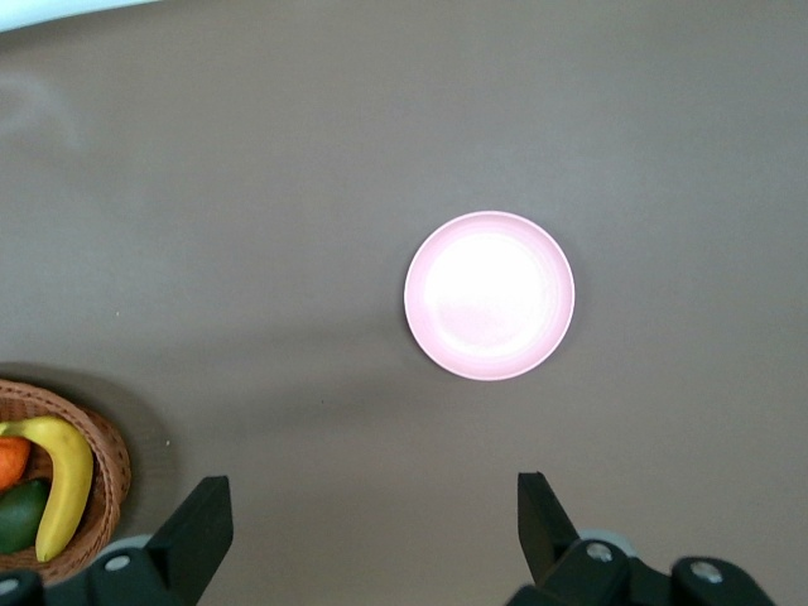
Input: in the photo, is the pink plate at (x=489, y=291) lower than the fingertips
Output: No
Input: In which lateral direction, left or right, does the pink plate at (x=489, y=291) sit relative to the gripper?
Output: Right
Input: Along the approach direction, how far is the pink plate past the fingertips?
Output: 16.9 in
